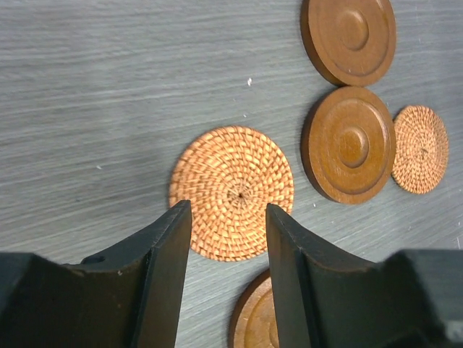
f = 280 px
Seen from the wrist camera, the ringed wooden coaster near (253,322) is offset from the fingertips by 2.0 centimetres right.
The side-to-side move that centers the gripper on the woven rattan coaster near (234,170) is 0.4 centimetres right.
Along where the gripper points, the separation between its tips and the woven rattan coaster near (234,170) is 6.2 centimetres.
